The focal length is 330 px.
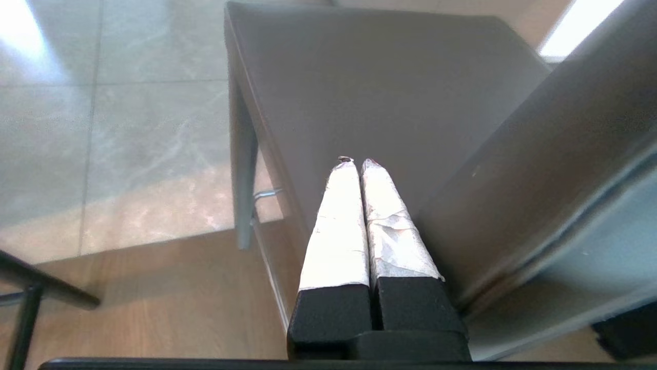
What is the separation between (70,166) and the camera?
33.55 inches

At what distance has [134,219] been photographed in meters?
0.805

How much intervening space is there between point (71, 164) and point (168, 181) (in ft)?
0.804

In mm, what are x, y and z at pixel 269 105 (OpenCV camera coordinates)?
(-48, -69, 271)

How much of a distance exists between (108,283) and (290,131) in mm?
676

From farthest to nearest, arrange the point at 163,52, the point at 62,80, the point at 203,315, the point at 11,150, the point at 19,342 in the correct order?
1. the point at 163,52
2. the point at 62,80
3. the point at 11,150
4. the point at 203,315
5. the point at 19,342

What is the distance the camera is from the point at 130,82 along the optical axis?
1.083 metres

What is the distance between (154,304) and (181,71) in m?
0.823

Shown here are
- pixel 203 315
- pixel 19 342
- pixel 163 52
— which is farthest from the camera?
pixel 163 52

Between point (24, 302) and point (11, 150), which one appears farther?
point (11, 150)

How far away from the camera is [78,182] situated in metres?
0.830

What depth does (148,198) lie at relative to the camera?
84.7cm

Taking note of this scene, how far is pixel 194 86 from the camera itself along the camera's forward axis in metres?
1.136

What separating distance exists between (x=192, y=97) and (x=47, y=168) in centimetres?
45.1

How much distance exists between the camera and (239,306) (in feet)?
2.416

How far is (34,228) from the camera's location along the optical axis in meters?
0.739

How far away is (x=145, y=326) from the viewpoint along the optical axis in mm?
674

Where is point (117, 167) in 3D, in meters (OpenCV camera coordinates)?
(-0.561, -0.061, 0.881)

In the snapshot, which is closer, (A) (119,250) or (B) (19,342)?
(B) (19,342)

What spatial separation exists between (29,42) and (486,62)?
1.405 m

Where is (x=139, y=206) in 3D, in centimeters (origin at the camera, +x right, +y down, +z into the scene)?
(-47.1, 4.0, 82.8)

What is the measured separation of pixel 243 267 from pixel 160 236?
8.33 inches
